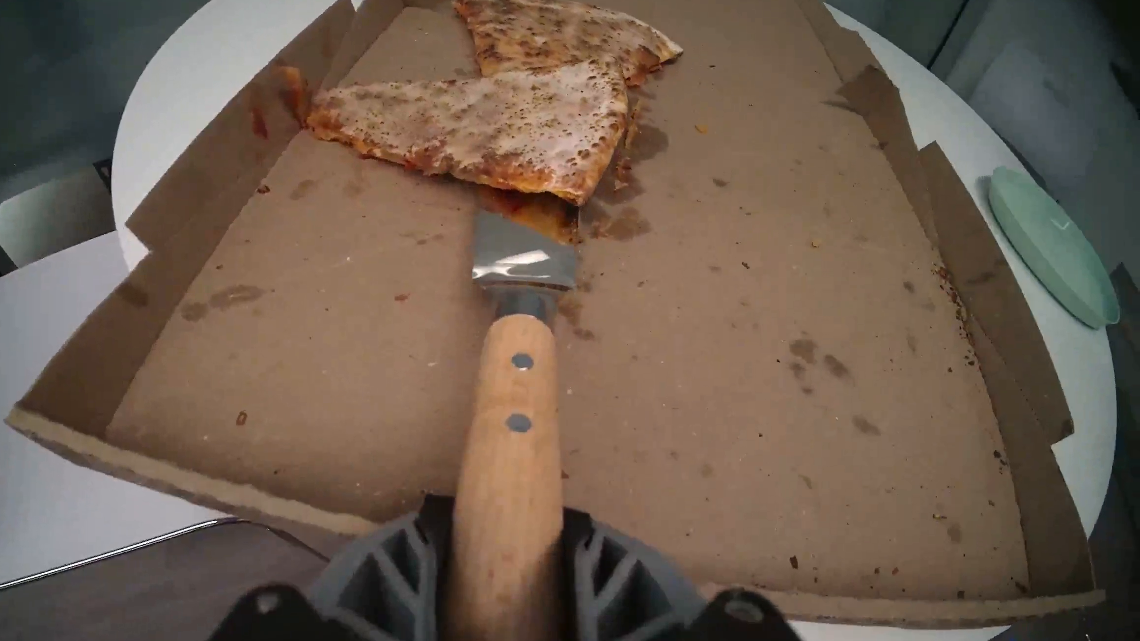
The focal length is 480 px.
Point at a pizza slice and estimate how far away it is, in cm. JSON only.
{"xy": [517, 131], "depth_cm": 23.5}
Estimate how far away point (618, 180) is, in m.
0.263
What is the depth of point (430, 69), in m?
0.307
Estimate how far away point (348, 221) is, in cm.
22.7
